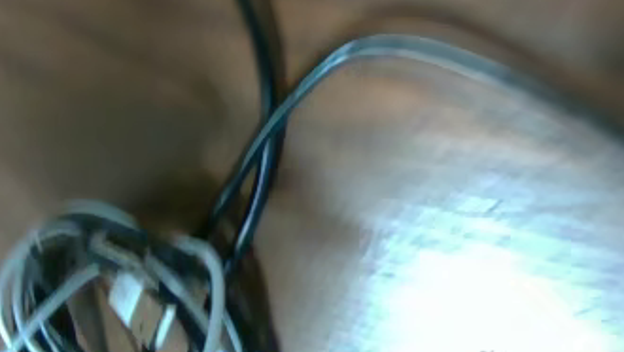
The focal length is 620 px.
The distance from the camera to the spot at pixel (539, 167) is 136mm.
The spot at pixel (242, 40) lies at a distance from the spot at pixel (199, 298) of about 75mm.
The estimated distance from the spot at pixel (322, 163) to the spot at pixel (379, 108) is 23mm.
